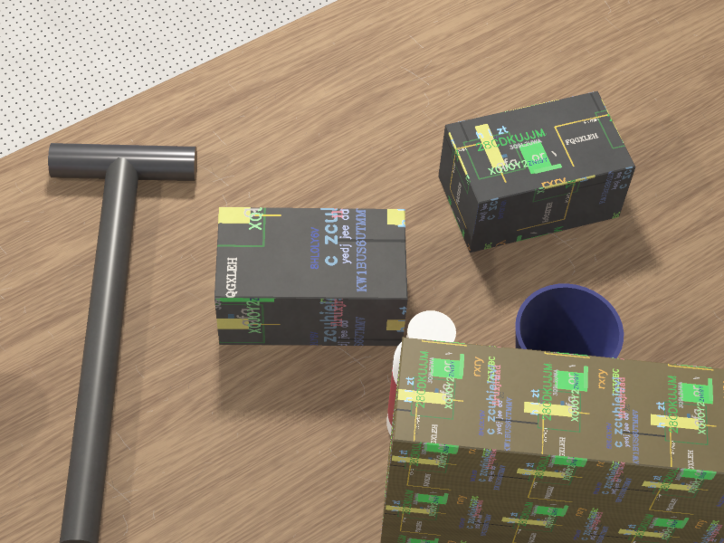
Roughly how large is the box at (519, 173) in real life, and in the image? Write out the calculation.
Actual span ≈ 13.9 cm
Opposite edges: (445, 191), (625, 148)
Span in the image = √((625 - 445)² + (191 - 148)²) = 185 px
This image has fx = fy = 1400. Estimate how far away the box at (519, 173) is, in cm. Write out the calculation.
Depth = focal length × actual span / span in the image = 1400 × 13.9 / 185 = 105.2 cm
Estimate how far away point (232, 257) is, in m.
0.963
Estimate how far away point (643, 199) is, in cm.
108.3
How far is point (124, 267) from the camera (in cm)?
101.1
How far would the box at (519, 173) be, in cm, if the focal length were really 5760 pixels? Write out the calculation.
Depth = focal length × actual span / span in the image = 5760 × 13.9 / 185 = 432.8 cm
